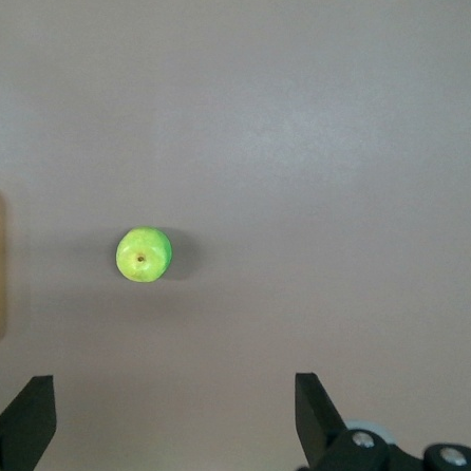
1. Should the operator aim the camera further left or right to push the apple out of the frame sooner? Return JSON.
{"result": "right"}
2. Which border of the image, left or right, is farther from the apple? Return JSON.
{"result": "right"}
